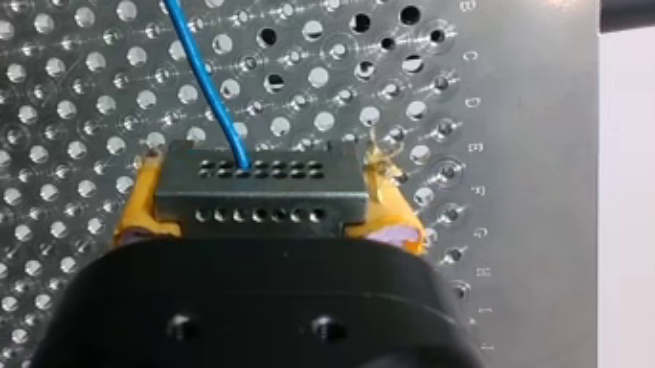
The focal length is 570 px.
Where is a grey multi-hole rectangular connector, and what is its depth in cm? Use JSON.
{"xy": [297, 196], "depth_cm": 11.4}
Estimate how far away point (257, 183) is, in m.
0.12
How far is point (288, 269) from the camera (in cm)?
8.3
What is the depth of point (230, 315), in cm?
7.5
